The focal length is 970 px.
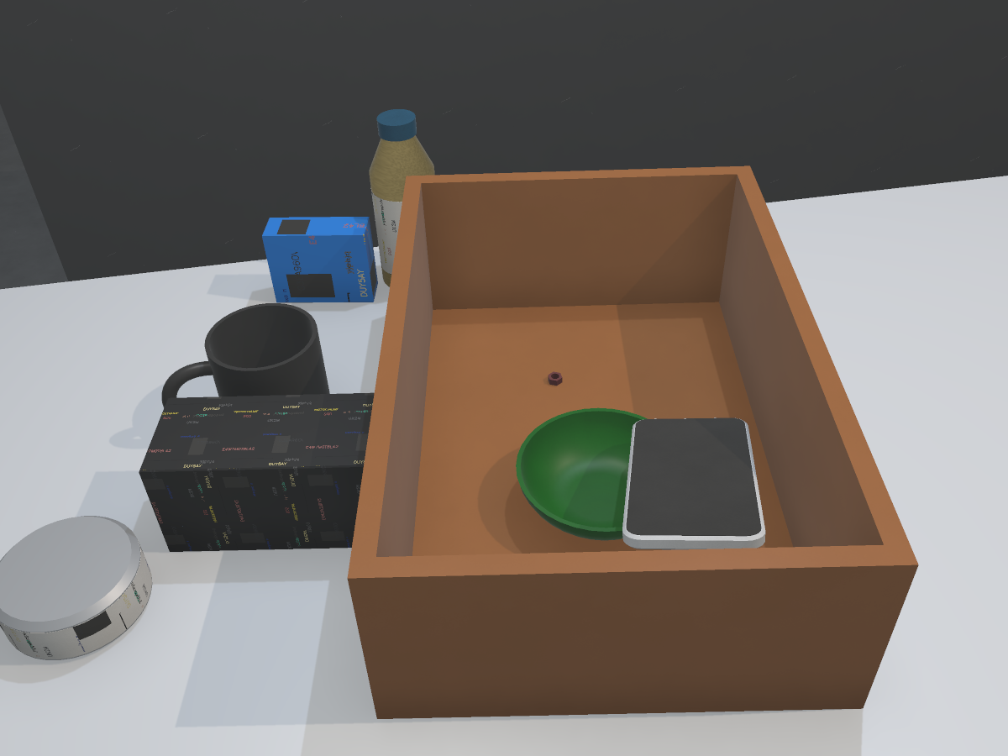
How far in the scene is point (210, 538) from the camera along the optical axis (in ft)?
1.98

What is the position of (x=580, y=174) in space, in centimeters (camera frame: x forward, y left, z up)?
(72.7, -5.8, 15.3)

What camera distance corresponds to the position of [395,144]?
75.0 centimetres

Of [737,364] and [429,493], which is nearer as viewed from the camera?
[429,493]

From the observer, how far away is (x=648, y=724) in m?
0.51

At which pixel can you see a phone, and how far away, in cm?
(692, 486), 54.1 cm

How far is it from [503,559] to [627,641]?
8.1cm

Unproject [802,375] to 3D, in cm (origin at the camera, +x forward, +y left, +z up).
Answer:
(56.8, -17.6, 0.1)

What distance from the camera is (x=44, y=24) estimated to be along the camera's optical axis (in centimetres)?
101.1

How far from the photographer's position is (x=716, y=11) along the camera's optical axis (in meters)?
1.12

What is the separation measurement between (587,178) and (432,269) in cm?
14.4

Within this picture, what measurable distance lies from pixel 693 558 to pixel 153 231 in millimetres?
937

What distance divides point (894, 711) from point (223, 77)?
92.2 centimetres

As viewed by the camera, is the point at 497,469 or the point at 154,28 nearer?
the point at 497,469

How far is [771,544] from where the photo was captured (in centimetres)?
59.9

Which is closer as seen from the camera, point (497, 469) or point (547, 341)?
point (497, 469)

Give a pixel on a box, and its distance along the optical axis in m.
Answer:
(258, 471), 0.565 m

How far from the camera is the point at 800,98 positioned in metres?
1.21

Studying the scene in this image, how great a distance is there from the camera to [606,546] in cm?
60.2
